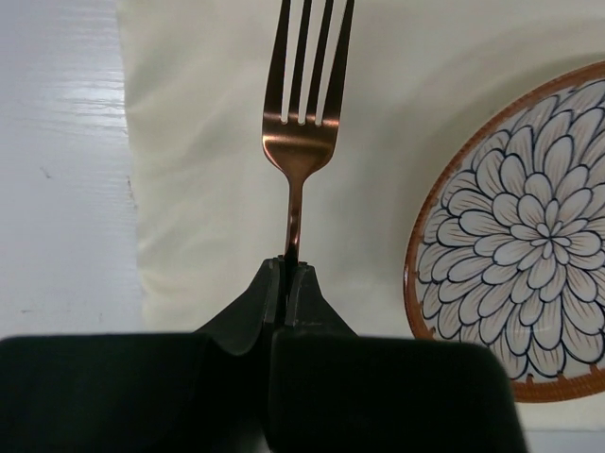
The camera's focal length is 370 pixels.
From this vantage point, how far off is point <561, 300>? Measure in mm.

approximately 245 mm

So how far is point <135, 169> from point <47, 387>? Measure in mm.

approximately 192 mm

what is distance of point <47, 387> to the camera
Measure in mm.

approximately 32 mm

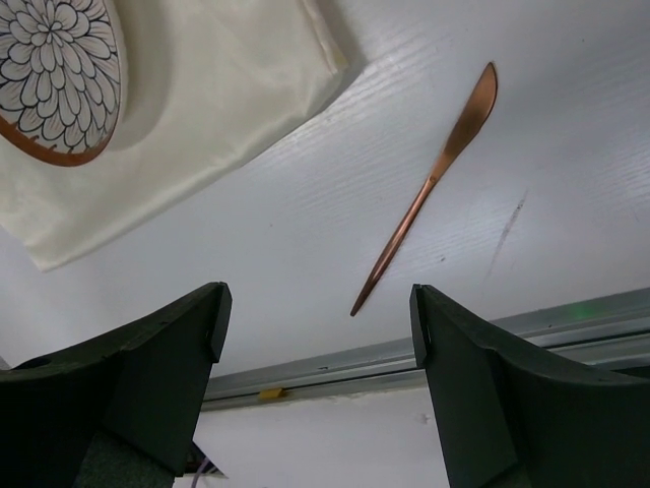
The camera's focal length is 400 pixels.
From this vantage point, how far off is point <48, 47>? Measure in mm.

approximately 322 mm

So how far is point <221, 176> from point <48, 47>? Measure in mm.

approximately 178 mm

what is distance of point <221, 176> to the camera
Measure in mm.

approximately 322 mm

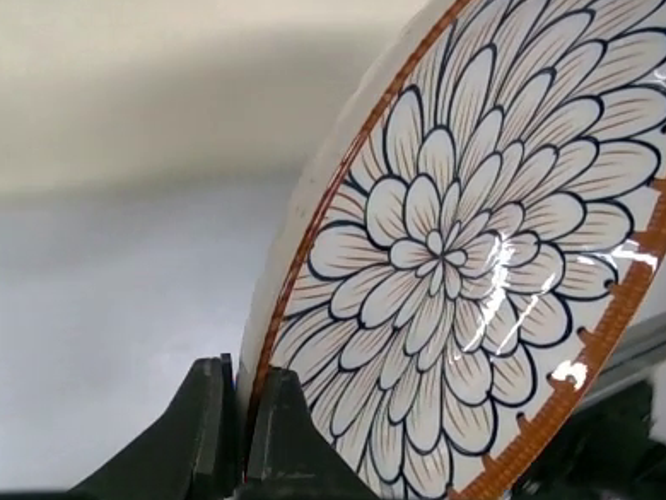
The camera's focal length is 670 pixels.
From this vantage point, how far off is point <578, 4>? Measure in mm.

approximately 199 mm

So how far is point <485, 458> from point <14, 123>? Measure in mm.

approximately 244 mm

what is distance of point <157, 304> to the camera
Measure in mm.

approximately 352 mm

